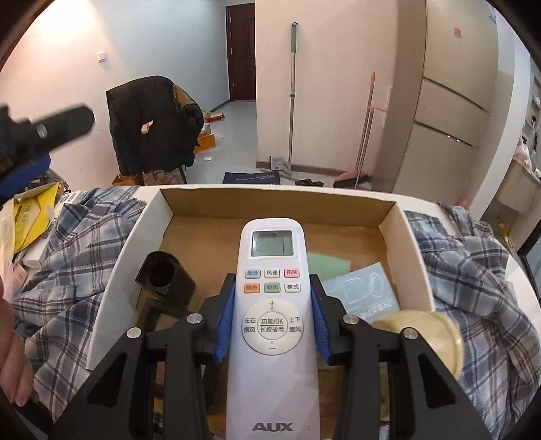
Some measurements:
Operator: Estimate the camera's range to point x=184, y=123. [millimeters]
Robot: 1072 mm
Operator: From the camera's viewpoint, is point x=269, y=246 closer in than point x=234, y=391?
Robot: nope
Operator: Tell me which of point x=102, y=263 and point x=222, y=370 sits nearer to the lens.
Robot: point x=222, y=370
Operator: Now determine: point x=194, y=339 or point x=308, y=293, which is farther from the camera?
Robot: point x=308, y=293
